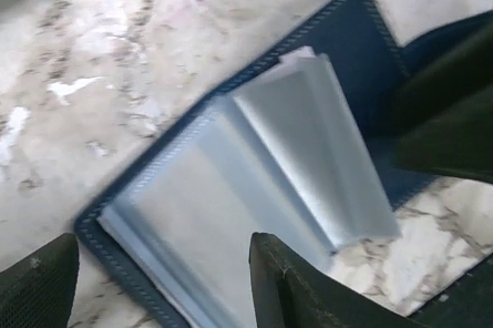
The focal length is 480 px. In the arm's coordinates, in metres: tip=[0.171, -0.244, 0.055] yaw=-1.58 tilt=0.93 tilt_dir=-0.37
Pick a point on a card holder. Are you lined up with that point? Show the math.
Card holder: pixel (343, 32)
Spot straight below the gripper: (123, 229)
Gap right in the picture ~ 0.085 m
Gap up in the picture ~ 0.079 m
Picture right, in the arm's axes = (cos(yaw), sin(yaw)) = (cos(-1.58), sin(-1.58)) = (-0.009, -1.000)
Picture up, in the arm's axes = (-sin(yaw), cos(yaw)) = (1.000, -0.009)
Move = gap right * picture right + gap up * picture up = 0.085 * (-0.009, -1.000) + 0.079 * (1.000, -0.009) = (0.078, -0.086) m
Goal = tip + move = (0.171, -0.244) + (0.078, -0.086) = (0.249, -0.330) m
Length of the move = sqrt(0.078**2 + (-0.086)**2) = 0.116 m
Lined up (within 0.02 m)? 0.116 >= 0.02, so no
